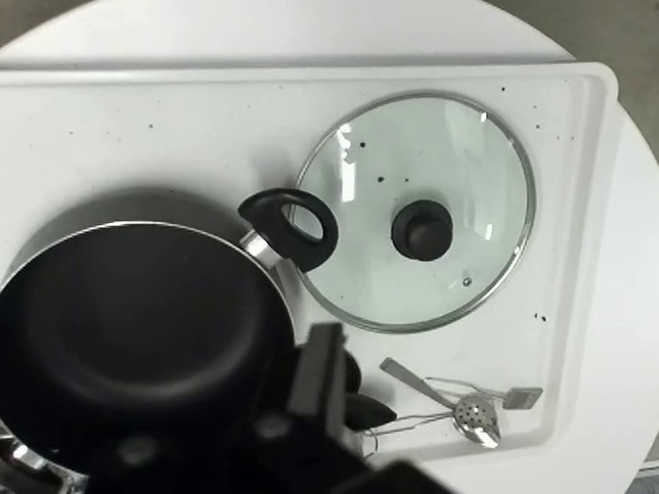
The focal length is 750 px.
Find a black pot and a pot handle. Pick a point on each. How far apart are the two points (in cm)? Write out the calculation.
Black pot: at (137, 334), depth ≈ 71.3 cm
Pot handle: at (305, 248), depth ≈ 59.6 cm
Difference across the image ≈ 19.2 cm
Depth difference = 71.3 − 59.6 = 11.7 cm
Total distance = √(difference across the image² + depth difference²) = √(19.2² + 11.7²) = 22.5 cm
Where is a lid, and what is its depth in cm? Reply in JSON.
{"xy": [419, 169], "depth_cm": 71.8}
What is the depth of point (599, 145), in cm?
72.0
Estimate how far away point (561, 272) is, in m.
0.80
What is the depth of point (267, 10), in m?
0.62
